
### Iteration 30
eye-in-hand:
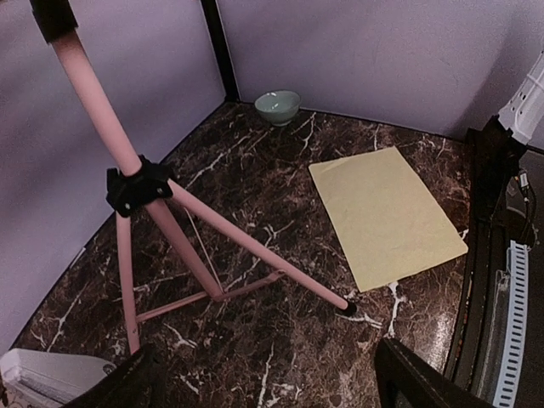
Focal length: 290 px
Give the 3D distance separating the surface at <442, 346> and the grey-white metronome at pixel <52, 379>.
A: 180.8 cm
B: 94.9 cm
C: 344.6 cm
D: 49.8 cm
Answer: D
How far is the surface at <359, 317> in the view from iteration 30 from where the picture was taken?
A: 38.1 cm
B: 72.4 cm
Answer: A

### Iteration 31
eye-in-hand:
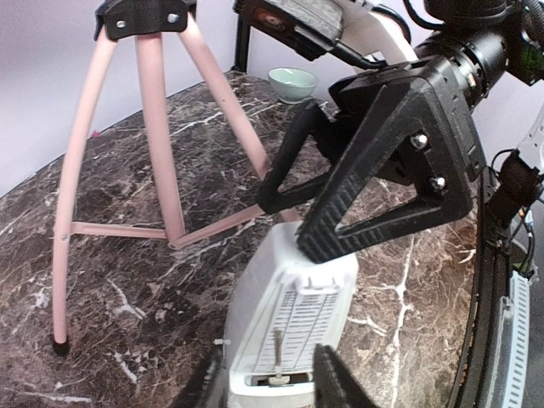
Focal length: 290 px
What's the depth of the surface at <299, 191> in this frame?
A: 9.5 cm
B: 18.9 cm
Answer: B
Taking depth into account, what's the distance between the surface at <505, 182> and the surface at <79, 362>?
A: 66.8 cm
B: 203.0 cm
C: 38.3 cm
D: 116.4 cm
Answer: A
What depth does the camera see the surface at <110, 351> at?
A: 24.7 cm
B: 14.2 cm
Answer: A
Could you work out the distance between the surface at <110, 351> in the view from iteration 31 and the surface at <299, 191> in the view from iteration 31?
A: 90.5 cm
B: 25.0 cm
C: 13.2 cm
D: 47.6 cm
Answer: B
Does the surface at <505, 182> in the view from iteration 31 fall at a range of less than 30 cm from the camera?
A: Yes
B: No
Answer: B
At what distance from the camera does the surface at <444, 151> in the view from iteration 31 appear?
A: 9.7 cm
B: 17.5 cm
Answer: A
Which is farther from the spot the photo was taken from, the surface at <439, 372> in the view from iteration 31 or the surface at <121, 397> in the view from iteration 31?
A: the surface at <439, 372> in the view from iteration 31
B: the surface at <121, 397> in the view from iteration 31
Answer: A
